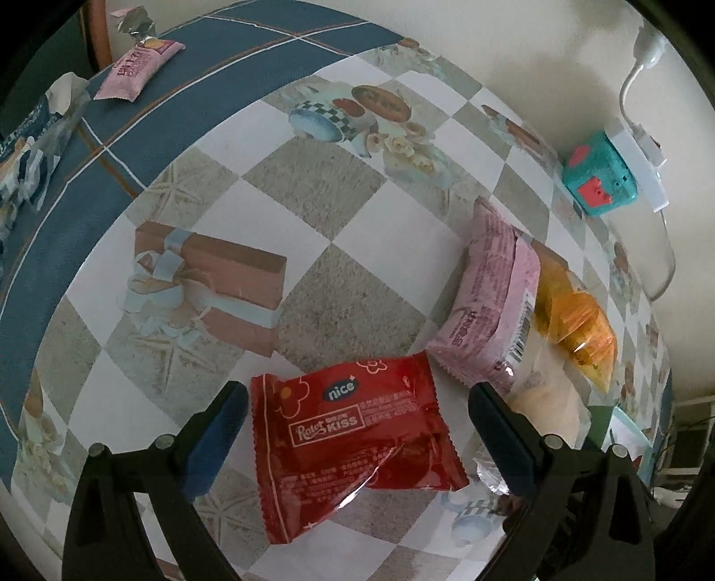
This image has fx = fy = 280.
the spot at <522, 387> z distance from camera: 158 mm.
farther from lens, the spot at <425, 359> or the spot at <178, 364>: The spot at <425, 359>.
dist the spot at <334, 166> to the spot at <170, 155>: 108 mm.
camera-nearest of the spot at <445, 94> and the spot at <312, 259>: The spot at <312, 259>.
